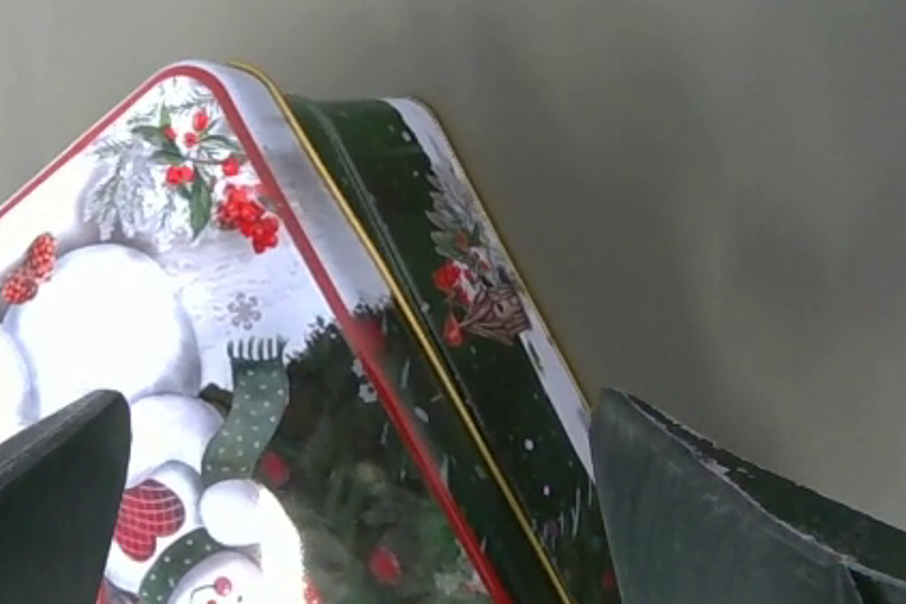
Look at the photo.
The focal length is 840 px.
### By how much, and which way, is the lid at pixel (187, 418) off to the side of the gripper? Give it in cm. Tell me briefly.
Looks like 3.1 centimetres to the left.

